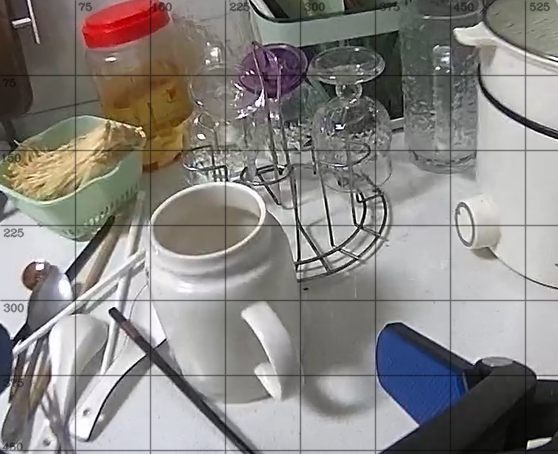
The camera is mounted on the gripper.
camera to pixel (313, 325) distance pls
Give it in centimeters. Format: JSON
{"estimate_cm": 40.3}
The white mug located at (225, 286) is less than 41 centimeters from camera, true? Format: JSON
{"estimate": true}
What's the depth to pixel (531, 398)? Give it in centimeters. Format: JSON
{"estimate_cm": 8.6}
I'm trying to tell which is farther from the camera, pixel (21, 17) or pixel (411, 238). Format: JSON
{"estimate": "pixel (21, 17)"}
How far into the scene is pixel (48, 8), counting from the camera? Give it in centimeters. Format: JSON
{"estimate_cm": 58.1}
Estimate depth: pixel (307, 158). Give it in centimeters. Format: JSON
{"estimate_cm": 49.7}
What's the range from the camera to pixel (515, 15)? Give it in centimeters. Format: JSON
{"estimate_cm": 33.7}
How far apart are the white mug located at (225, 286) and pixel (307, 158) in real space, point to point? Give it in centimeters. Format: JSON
{"estimate_cm": 22.7}
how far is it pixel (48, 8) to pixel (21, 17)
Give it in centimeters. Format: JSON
{"estimate_cm": 5.4}
